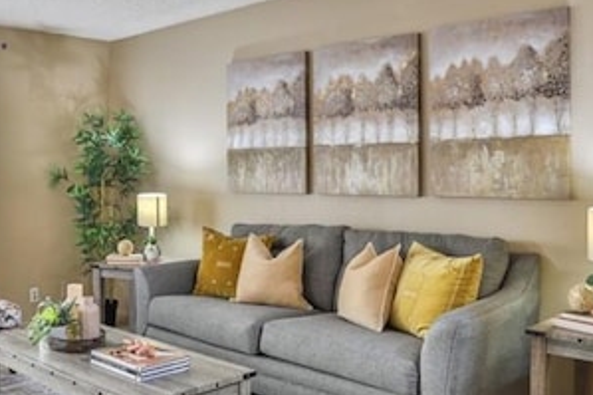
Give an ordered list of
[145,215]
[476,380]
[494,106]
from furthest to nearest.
[145,215] → [494,106] → [476,380]

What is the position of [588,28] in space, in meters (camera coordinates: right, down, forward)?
(1.35, -0.80, 3.50)

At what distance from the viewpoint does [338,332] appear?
11.0 feet

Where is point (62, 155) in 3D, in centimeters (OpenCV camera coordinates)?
(-200, -36, 551)

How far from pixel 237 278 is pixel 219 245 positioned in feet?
0.93

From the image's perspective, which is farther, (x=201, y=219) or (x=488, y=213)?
(x=201, y=219)

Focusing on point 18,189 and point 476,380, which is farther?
point 18,189

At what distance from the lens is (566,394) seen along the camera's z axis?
358 cm

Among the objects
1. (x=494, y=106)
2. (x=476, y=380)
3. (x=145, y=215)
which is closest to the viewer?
(x=476, y=380)

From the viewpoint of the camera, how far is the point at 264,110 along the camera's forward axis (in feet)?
15.5

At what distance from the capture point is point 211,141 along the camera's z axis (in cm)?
515

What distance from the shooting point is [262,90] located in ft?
15.5

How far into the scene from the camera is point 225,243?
4.36 meters

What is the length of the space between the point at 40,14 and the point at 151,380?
10.8 ft

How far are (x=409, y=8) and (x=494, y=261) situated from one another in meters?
1.53

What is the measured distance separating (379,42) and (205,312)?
75.1 inches

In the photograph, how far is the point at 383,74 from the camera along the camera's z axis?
4.15 m

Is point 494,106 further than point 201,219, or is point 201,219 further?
point 201,219

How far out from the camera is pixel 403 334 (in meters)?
3.37

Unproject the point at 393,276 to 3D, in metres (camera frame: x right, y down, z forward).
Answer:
(0.47, 0.40, 3.57)

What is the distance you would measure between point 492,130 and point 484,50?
1.38 feet

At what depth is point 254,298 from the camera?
158 inches

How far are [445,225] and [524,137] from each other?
25.5 inches
